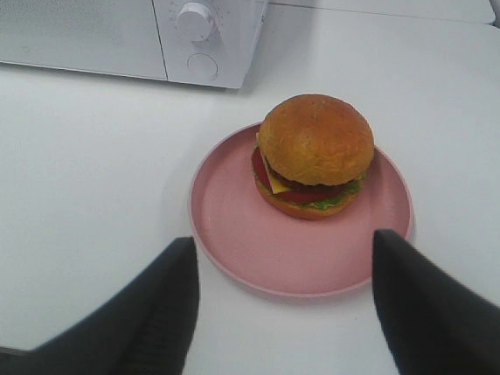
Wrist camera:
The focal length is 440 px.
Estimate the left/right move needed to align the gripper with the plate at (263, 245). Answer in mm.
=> left by 10
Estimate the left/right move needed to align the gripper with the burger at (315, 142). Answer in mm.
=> right by 35
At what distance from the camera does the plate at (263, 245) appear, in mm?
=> 400
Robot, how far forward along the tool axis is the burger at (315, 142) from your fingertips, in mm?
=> 244
